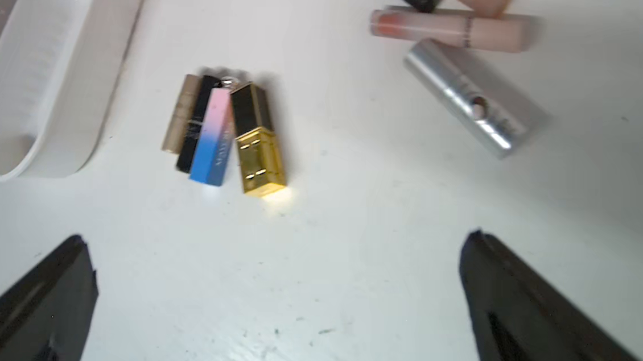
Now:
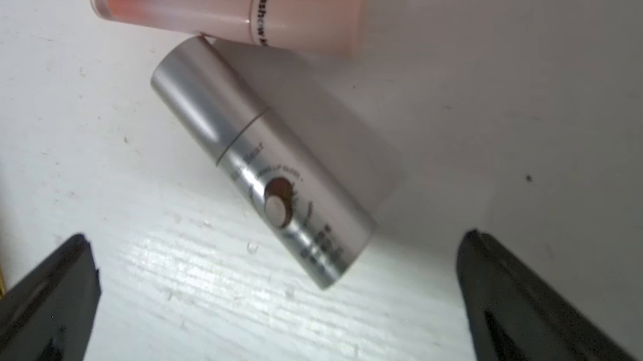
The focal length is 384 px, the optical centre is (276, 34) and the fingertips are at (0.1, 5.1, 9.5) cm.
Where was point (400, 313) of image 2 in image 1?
[548, 181]
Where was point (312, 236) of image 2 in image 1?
[495, 124]
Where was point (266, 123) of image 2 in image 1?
[467, 77]
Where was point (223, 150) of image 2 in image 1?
[442, 89]
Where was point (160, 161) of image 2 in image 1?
[393, 110]
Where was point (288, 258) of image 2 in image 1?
[474, 146]
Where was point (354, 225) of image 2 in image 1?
[520, 125]
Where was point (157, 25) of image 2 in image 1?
[403, 37]
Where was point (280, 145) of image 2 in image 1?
[476, 86]
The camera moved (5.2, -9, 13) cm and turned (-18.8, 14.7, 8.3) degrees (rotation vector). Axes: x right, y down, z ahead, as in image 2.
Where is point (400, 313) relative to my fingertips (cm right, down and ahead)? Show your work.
Match in image 1: (548, 181)
Lens distortion: small
Corrected for the turn = (548, 181) rotated by (18.8, -14.7, -8.3) degrees = (418, 12)
Parallax in y = 12 - 313 = -301 px
Pixels from centre = 12 - 34 = -22 px
Depth = (focal length · move down - pixels from centre · move ahead) / parallax = (384 · (-9) - (-22) · 13) / (-301) = (-3456 - (-286)) / (-301) = -3170 / (-301) = 10.5 cm
Right of the camera ≈ 3.4 cm
Down from the camera ≈ 7.1 cm
Offset = (right, down, depth) - fingertips = (3.4, 7.1, 10.5) - (0.1, 5.1, 9.5) = (3.3, 2.0, 1.0) cm
Between the fingers? no
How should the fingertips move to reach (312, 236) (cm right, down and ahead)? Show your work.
Match in image 1: (495, 124)
Lens distortion: small
Corrected for the turn = (495, 124) rotated by (18.8, -14.7, -8.3) degrees = (378, -29)
Parallax in y = -29 - 236 = -265 px
Pixels from centre = -29 - 34 = -63 px
Depth = (focal length · move down - pixels from centre · move ahead) / parallax = (384 · (-9) - (-63) · 13) / (-265) = (-3456 - (-819)) / (-265) = -2637 / (-265) = 10.0 cm
Right of the camera ≈ 0.9 cm
Down from the camera ≈ 4.9 cm
Offset = (right, down, depth) - fingertips = (0.9, 4.9, 10.0) - (0.1, 5.1, 9.5) = (0.8, -0.2, 0.5) cm
Between the fingers? yes
